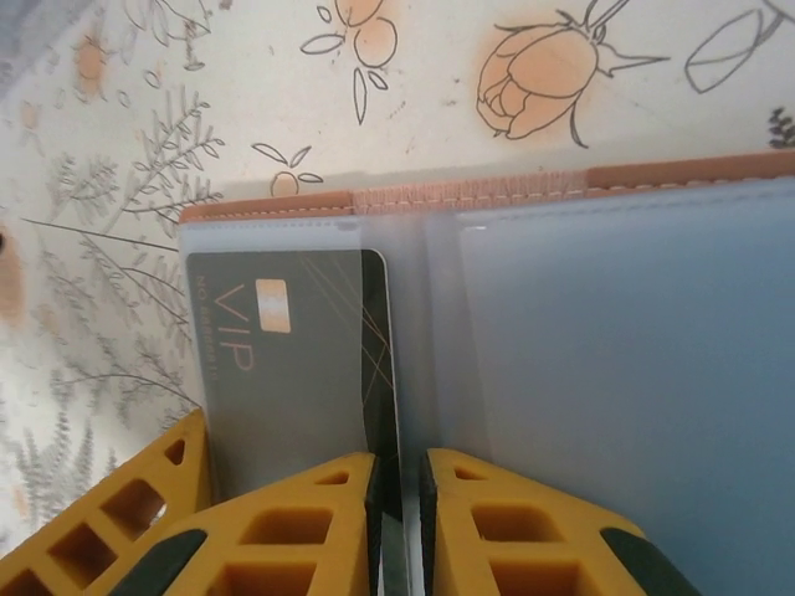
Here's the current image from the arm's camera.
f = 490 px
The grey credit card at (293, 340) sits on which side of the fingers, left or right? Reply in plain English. Measured against the claw, the grey credit card at (293, 340) lies left.
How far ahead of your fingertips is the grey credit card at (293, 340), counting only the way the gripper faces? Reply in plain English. The approach-axis offset between the TCP and the grey credit card at (293, 340) is 0.7 inches.
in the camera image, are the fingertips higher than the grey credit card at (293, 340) No.
